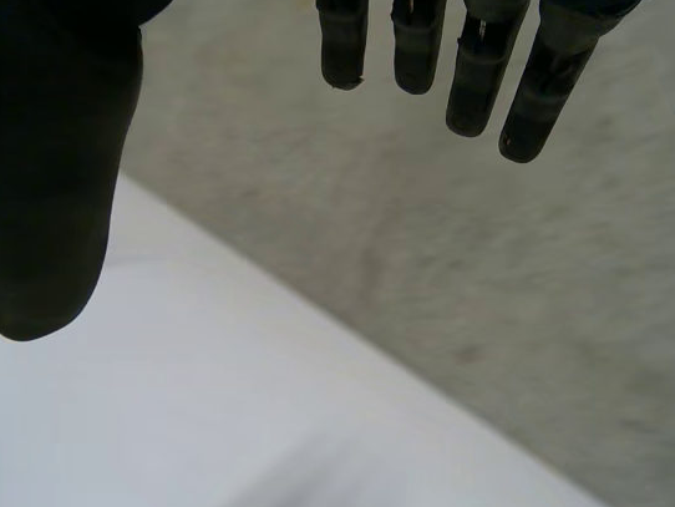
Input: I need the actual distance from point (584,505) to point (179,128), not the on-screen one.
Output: ~82.7 centimetres
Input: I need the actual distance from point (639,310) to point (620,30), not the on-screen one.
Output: ~32.4 centimetres
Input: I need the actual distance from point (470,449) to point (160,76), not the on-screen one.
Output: ~78.5 centimetres
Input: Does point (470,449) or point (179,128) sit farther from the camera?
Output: It's point (179,128).
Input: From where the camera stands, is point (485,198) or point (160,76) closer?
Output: Point (485,198).
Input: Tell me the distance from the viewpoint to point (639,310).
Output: Looks like 58.2 centimetres.
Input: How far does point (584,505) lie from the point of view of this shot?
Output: It's 59.7 centimetres away.
